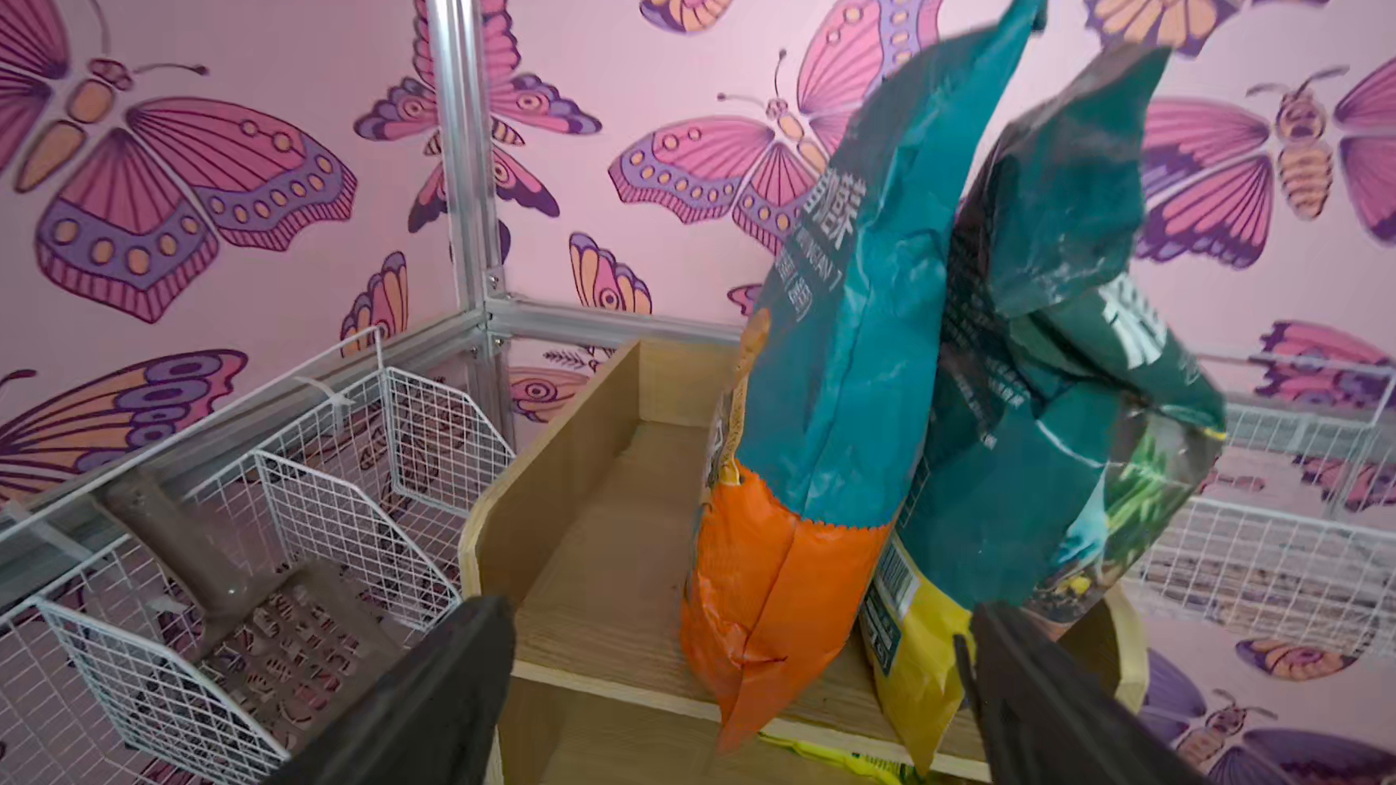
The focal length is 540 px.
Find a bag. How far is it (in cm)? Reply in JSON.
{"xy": [817, 441], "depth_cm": 20.7}
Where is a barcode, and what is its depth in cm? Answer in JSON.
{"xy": [897, 571], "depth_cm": 26.0}
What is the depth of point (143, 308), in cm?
31.9
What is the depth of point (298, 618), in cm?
33.9
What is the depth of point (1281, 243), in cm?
42.3
